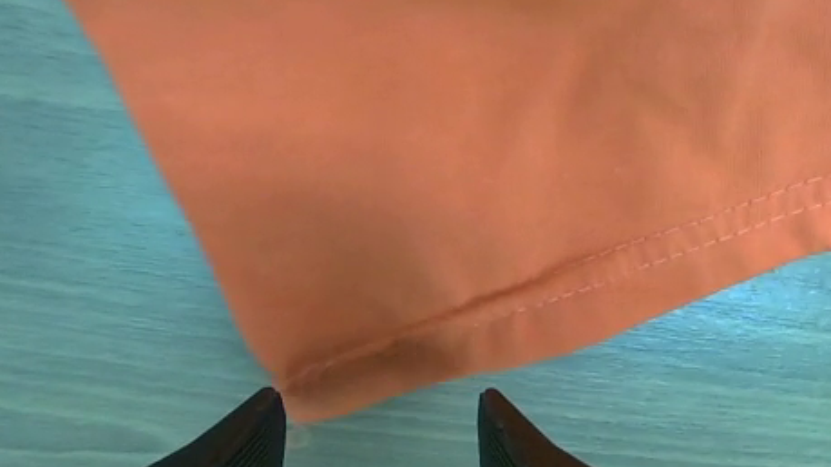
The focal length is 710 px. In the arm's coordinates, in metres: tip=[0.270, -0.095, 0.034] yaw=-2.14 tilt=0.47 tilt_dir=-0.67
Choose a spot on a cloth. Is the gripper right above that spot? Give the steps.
Cloth: pixel (468, 123)
Going straight down, the gripper lands at: (375, 362)
Offset right in the picture ≈ 0.021 m
Offset up in the picture ≈ 0.055 m
Picture right, in the arm's axes = (cos(yaw), sin(yaw)) = (cos(-2.14), sin(-2.14)) = (-0.539, -0.842)
Picture up, in the arm's axes = (-sin(yaw), cos(yaw)) = (0.842, -0.539)
Move = offset right × picture right + offset up × picture up = 0.021 × (-0.539, -0.842) + 0.055 × (0.842, -0.539) = (0.035, -0.047) m
Goal = tip + move = (0.270, -0.095) + (0.035, -0.047) = (0.305, -0.142) m
Length of the move = √(0.035² + (-0.047)²) = 0.059 m
Lined up (within 0.02 m)? 0.059 ≥ 0.02, so no
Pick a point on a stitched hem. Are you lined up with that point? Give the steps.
Stitched hem: pixel (710, 254)
Going straight down, the gripper lands at: (375, 362)
Offset right in the picture ≈ 0.076 m
Offset up in the picture ≈ 0.025 m
Picture right, in the arm's axes = (cos(yaw), sin(yaw)) = (cos(-2.14), sin(-2.14)) = (-0.539, -0.842)
Picture up, in the arm's axes = (-sin(yaw), cos(yaw)) = (0.842, -0.539)
Move = offset right × picture right + offset up × picture up = 0.076 × (-0.539, -0.842) + 0.025 × (0.842, -0.539) = (-0.020, -0.077) m
Goal = tip + move = (0.270, -0.095) + (-0.020, -0.077) = (0.250, -0.172) m
Length of the move = √((-0.020)² + (-0.077)²) = 0.080 m
Lined up (within 0.02 m)? 0.080 ≥ 0.02, so no
